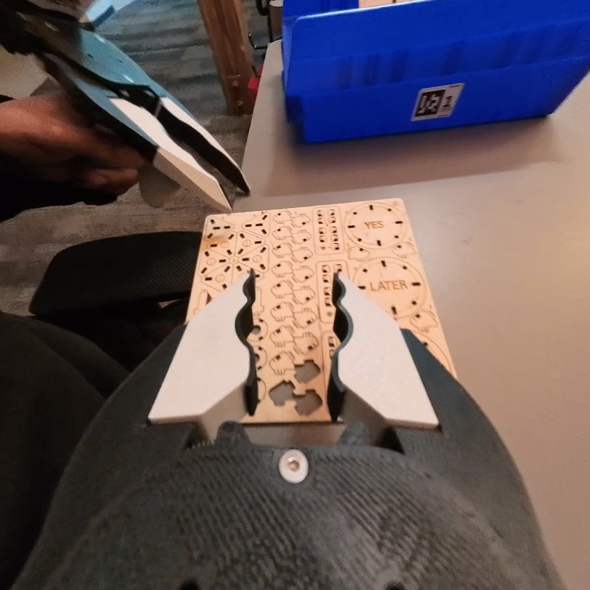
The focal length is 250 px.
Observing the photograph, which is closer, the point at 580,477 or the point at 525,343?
the point at 580,477

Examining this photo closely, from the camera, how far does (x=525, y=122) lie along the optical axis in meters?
0.265

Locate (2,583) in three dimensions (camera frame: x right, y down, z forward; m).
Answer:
(-0.135, 0.133, 0.114)

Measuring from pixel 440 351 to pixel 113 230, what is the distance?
1.498 meters

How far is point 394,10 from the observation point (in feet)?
0.602

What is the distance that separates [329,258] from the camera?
20.9cm

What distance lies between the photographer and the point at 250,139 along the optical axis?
299 millimetres

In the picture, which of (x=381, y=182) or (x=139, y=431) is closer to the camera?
(x=139, y=431)

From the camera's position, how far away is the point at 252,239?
22.5cm

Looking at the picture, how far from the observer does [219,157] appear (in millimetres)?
232

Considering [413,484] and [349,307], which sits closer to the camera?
[413,484]

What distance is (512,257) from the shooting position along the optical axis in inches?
7.59

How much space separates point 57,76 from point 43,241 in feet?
5.071

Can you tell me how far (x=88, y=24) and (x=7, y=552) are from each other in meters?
0.340

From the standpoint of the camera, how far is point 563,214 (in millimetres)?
206

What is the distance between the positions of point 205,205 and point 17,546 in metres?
1.305

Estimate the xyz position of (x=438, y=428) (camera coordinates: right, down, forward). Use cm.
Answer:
(3.5, 3.3, 6.1)

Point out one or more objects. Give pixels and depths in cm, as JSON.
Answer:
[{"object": "table", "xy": [494, 255], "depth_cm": 19.5}, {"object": "blue plastic bin", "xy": [431, 80], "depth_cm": 22.8}, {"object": "sheet", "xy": [293, 249], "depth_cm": 21.7}, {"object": "black chair", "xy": [112, 271], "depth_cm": 27.4}]
